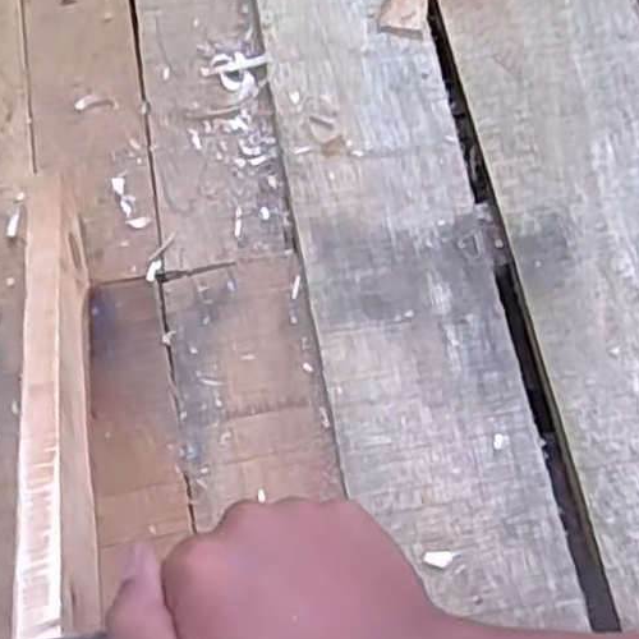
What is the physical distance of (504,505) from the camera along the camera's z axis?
0.528m

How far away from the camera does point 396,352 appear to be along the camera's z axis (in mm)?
555

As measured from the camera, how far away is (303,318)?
56.4cm

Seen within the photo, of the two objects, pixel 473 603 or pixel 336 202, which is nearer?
pixel 473 603

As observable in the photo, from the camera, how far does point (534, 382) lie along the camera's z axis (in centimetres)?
56.2

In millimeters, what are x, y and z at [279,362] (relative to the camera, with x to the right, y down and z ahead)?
(-24, 25, 555)

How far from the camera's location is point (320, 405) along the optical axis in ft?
1.784

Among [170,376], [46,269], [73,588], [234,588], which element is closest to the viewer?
[234,588]

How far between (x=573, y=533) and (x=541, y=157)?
0.242m

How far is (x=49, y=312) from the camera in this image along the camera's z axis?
1.515 feet

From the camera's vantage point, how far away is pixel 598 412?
55.1cm

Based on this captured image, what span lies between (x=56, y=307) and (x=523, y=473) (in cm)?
27.3

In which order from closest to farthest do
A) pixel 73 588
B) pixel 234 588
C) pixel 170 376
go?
pixel 234 588 < pixel 73 588 < pixel 170 376

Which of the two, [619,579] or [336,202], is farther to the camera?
[336,202]

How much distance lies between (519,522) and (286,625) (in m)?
0.251

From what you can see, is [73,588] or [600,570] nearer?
[73,588]

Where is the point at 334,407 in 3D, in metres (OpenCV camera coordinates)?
(0.008, 0.050, 0.539)

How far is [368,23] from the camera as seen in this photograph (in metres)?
0.655

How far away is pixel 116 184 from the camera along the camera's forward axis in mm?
602

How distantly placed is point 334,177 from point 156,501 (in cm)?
23.0

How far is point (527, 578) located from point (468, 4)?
1.287 feet

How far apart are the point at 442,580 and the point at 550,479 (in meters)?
0.087

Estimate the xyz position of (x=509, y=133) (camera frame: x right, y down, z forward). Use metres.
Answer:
(0.124, -0.121, 0.626)
